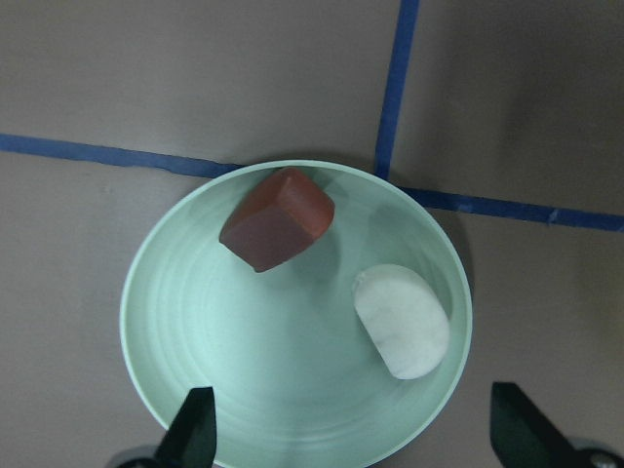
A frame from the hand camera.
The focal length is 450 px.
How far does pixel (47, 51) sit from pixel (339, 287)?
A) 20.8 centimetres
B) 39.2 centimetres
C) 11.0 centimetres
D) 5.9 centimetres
A
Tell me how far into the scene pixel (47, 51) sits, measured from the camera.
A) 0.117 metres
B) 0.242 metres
B
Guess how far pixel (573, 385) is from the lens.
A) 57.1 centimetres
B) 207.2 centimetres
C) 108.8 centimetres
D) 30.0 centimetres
D
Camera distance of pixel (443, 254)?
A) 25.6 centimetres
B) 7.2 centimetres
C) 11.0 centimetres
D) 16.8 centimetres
A
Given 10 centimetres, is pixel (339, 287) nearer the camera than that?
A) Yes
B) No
B
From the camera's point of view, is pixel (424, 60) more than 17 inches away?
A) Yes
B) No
B
